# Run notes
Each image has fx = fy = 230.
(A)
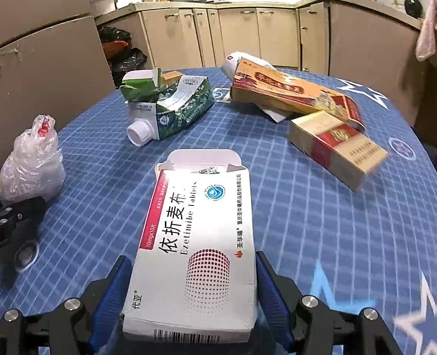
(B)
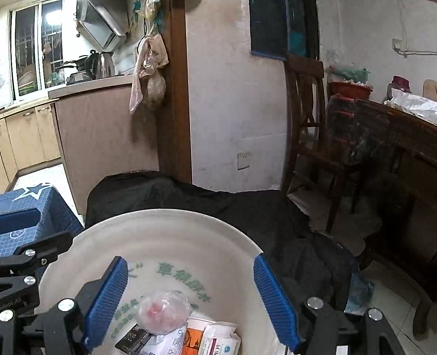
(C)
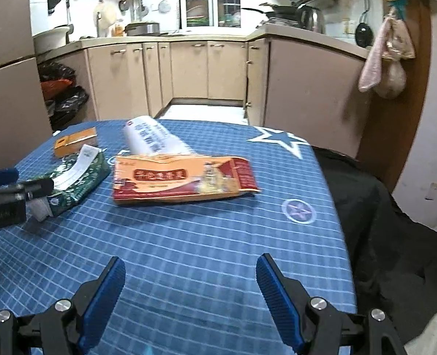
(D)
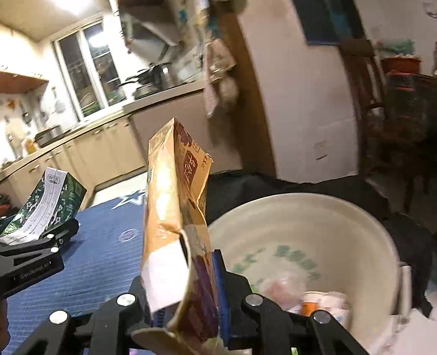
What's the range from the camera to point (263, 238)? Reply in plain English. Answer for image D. The distance from the camera to point (263, 238) comes out to 35.3 cm.
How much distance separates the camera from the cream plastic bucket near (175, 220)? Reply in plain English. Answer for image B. By my estimate, the cream plastic bucket near (175, 220) is 28.3 cm from the camera.
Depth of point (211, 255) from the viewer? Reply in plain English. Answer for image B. Seen from the camera, point (211, 255) lies at a depth of 28.4 cm.
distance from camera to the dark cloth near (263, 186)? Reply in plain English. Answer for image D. The dark cloth near (263, 186) appears at a camera distance of 88.4 cm.
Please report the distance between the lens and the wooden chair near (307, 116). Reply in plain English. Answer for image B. The scene depth at the wooden chair near (307, 116) is 128.6 cm.
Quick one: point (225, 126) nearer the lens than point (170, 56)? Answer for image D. yes
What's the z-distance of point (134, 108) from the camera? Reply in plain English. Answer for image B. The z-distance from the camera to point (134, 108) is 90.0 cm.
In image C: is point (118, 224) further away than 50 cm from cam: no
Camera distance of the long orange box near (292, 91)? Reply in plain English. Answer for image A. Seen from the camera, the long orange box near (292, 91) lies at a depth of 24.0 cm.
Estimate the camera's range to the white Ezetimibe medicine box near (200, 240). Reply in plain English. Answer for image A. The white Ezetimibe medicine box near (200, 240) has a depth from the camera of 11.3 cm.
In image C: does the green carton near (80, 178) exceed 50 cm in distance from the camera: no
